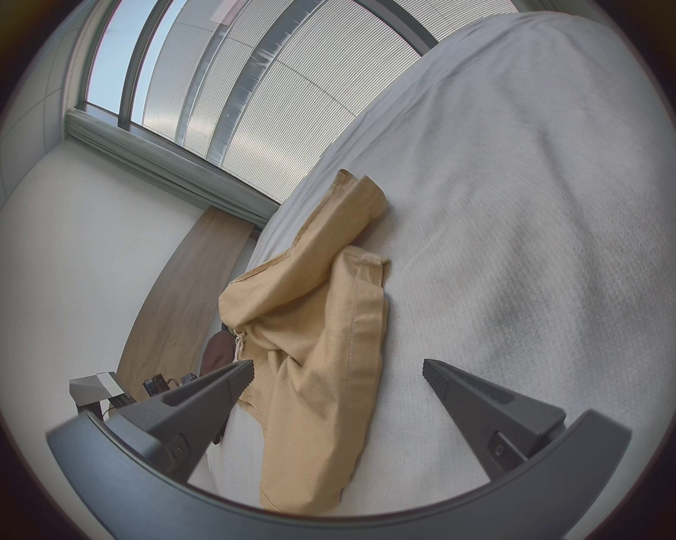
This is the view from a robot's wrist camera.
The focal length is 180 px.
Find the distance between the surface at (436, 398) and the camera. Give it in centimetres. The depth is 7.4 cm.
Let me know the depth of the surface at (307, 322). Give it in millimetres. It's 202 mm away.
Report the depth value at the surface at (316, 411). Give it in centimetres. The depth is 11.0 cm.
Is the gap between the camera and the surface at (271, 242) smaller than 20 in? No
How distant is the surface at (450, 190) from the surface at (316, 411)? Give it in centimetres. Approximately 19.4 cm.
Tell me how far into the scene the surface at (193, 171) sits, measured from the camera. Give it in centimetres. 93.3 cm.
